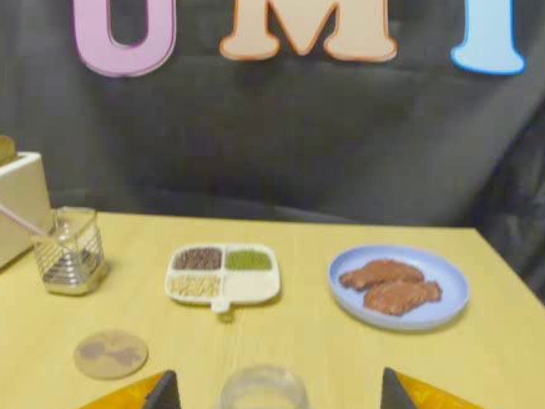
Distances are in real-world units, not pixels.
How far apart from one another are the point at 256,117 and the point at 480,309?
57.0 cm

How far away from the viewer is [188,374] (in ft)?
1.215

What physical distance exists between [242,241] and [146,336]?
264 millimetres

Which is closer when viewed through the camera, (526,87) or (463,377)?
(463,377)

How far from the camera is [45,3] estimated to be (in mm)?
741

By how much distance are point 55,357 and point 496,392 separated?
469mm

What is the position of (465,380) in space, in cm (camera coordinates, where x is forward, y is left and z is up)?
(34.3, -19.3, -20.3)

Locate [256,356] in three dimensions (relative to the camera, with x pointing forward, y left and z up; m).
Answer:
(0.399, 0.018, -0.180)

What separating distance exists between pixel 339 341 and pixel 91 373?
270mm

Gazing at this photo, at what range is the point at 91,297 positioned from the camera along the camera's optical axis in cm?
50.0

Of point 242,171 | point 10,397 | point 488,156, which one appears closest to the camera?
point 10,397

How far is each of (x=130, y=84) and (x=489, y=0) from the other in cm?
75.6

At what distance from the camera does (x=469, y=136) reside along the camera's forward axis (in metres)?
0.727

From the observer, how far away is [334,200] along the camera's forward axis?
0.847 meters

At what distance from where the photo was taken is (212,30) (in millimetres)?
729

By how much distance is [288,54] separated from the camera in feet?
2.387

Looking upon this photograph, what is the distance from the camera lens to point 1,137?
23.70 inches

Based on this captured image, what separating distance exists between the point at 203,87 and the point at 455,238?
0.580m

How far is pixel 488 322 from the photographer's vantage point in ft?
1.411

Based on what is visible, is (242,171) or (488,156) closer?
(488,156)

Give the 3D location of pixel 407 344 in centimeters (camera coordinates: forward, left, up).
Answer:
(41.0, -14.8, -17.7)

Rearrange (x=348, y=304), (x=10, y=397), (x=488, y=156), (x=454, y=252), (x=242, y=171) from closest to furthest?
(x=10, y=397) < (x=348, y=304) < (x=454, y=252) < (x=488, y=156) < (x=242, y=171)

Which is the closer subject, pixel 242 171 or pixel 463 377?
pixel 463 377
